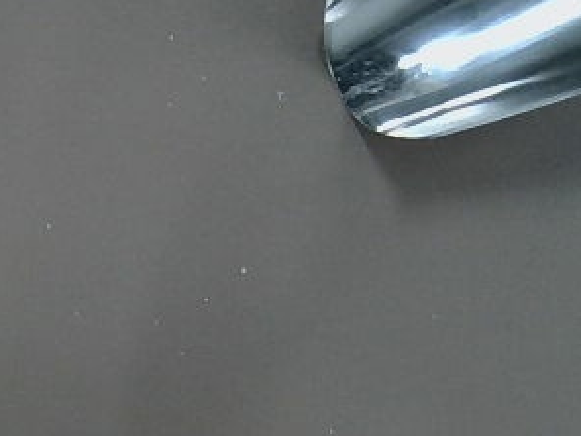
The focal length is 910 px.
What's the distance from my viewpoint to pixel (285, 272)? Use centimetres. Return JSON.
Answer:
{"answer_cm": 31.5}
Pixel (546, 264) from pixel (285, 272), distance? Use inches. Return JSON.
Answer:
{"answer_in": 3.4}
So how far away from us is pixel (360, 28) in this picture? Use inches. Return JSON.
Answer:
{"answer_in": 12.4}
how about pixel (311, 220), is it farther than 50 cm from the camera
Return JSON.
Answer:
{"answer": false}
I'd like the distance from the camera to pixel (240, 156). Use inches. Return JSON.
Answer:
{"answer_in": 12.7}
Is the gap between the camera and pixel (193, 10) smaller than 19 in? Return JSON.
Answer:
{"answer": true}
